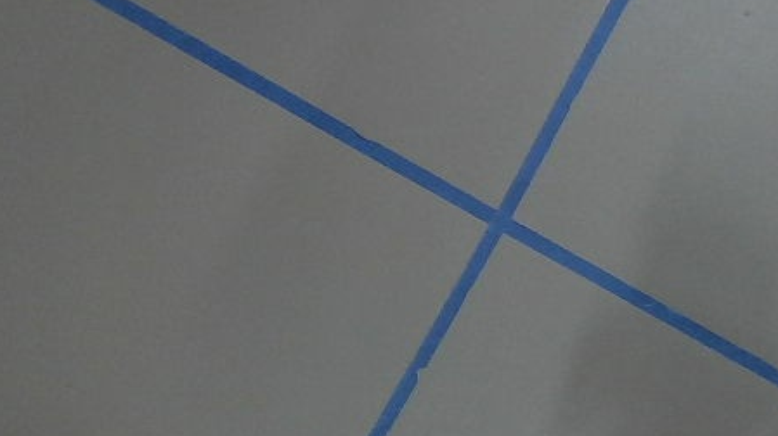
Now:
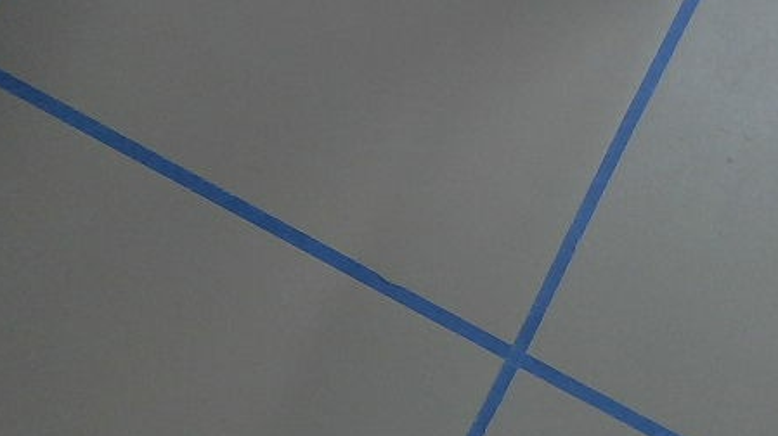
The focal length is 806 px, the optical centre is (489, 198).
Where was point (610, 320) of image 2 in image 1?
[604, 186]
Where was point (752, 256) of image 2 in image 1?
[763, 121]
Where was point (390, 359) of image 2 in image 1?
[365, 220]
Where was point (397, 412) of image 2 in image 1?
[372, 276]
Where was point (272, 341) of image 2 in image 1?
[236, 198]
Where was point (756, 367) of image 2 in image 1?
[755, 239]
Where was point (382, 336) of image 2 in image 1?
[355, 196]
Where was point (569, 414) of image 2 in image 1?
[554, 282]
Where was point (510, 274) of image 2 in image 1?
[497, 132]
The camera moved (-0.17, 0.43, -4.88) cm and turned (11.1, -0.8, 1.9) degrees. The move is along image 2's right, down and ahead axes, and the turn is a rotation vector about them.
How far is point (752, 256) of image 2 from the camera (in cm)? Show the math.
Same point in image 1: (763, 121)
Lens distortion: small
With the camera's turn undone = (763, 121) rotated by (-11.1, 0.8, -1.9) degrees = (775, 268)
Shift in x = 775 - 752 = 23 px
Pixels from centre = 775 - 489 = 286 px
Depth = (focal length * move right - pixels from centre * move ahead) / shift = (806 * (-0.17) - 286 * (-4.88)) / 23 = (-137.02 - (-1395.68)) / 23 = 1258.66 / 23 = 54.7 cm
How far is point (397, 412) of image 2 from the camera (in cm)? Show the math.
Same point in image 1: (372, 276)
Lens distortion: small
With the camera's turn undone = (372, 276) rotated by (-11.1, 0.8, -1.9) degrees = (385, 442)
Shift in y = 442 - 412 = 30 px
Pixels from centre = 442 - 198 = 244 px
Depth = (focal length * move down - pixels from centre * move ahead) / shift = (806 * 0.43 - 244 * (-4.88)) / 30 = (346.58 - (-1190.72)) / 30 = 1537.3 / 30 = 51.2 cm
